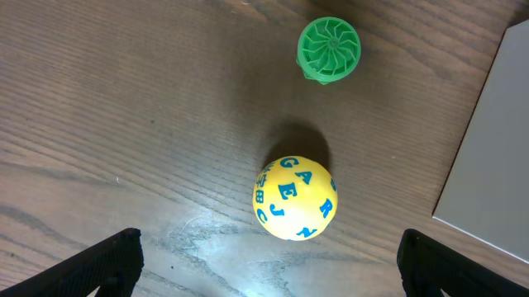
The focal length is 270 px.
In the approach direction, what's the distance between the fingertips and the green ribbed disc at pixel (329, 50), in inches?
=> The green ribbed disc at pixel (329, 50): 6.3 in.
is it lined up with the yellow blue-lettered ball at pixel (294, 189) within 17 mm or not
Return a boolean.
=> False
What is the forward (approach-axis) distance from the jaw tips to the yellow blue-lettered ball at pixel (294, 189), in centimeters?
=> 8.3 cm more.
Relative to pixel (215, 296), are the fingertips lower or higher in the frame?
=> In the frame, the fingertips appear higher than pixel (215, 296).
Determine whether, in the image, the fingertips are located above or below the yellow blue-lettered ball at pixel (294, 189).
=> In the image, the fingertips are below the yellow blue-lettered ball at pixel (294, 189).
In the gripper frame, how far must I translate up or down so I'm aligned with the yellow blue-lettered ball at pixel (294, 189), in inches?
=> It's 1.3 in down.
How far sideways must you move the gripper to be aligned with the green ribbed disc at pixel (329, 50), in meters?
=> It comes to 0.051 m to the right.
